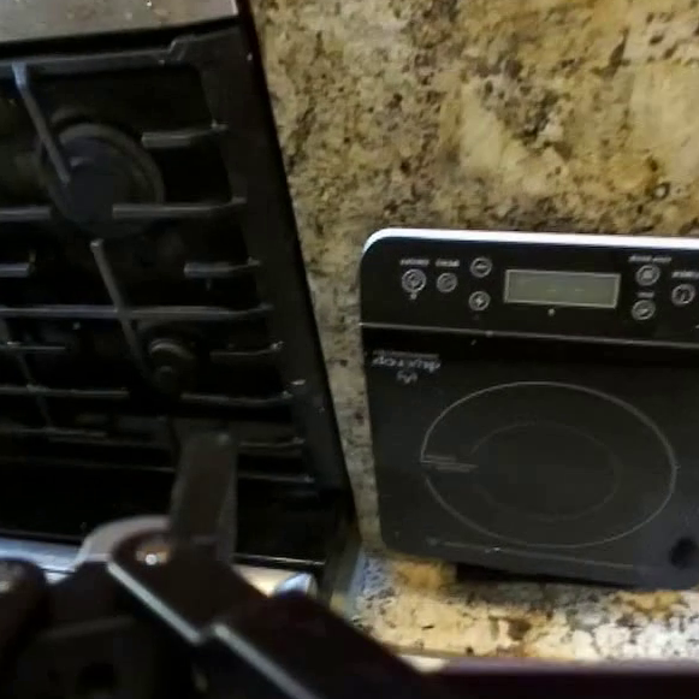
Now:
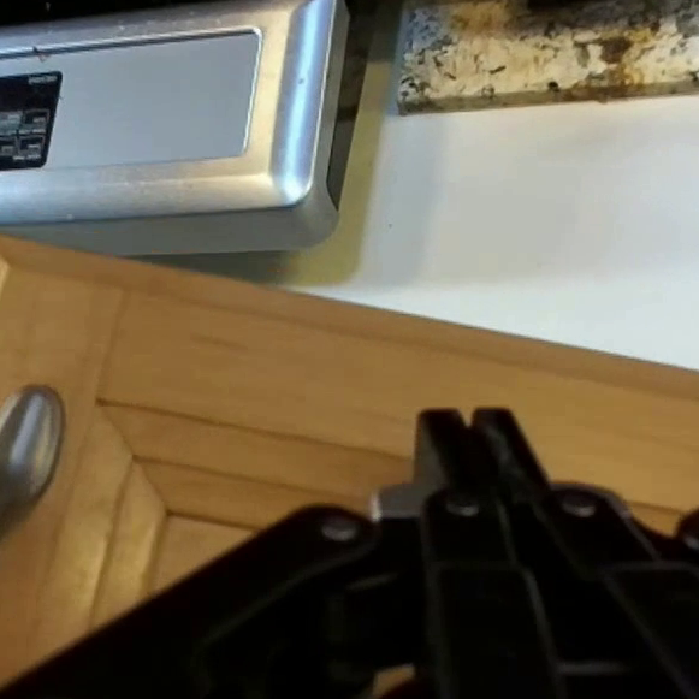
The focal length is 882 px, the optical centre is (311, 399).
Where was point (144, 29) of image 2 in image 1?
hidden
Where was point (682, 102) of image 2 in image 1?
hidden
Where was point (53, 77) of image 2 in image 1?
hidden
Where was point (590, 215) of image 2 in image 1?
out of view
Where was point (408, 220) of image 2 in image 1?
out of view
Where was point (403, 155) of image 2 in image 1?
hidden
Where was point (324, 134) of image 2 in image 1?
hidden
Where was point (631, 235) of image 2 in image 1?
out of view
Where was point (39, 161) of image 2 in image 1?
hidden
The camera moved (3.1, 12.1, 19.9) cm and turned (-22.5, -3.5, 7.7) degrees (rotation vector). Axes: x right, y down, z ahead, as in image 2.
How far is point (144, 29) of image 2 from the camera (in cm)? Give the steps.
In image 1: hidden, so can't triangulate
Depth by eye ≈ 66.3 cm
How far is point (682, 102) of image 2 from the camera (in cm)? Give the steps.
In image 1: hidden, so can't triangulate
Depth by eye ≈ 67.8 cm
